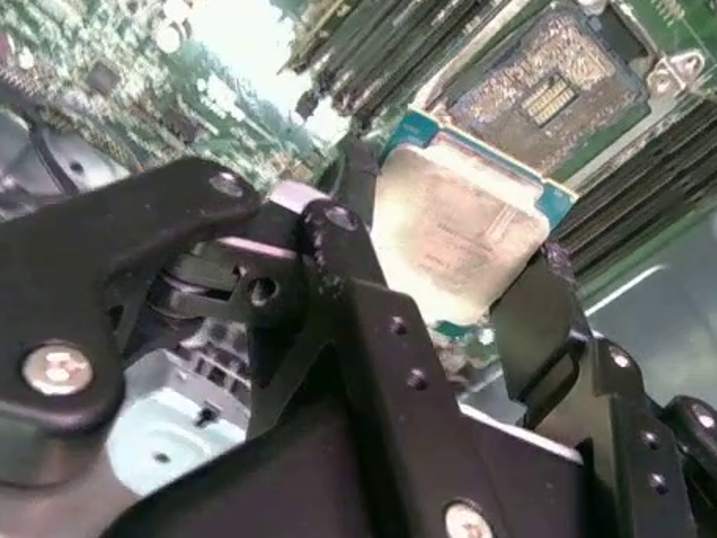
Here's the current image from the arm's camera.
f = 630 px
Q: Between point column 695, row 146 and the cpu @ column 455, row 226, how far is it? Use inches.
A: about 6 inches
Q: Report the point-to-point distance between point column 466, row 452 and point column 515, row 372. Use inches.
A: about 3 inches
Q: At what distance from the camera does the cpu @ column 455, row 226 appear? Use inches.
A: about 6 inches
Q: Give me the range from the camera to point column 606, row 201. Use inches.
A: about 10 inches
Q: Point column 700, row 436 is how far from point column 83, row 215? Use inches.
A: about 4 inches
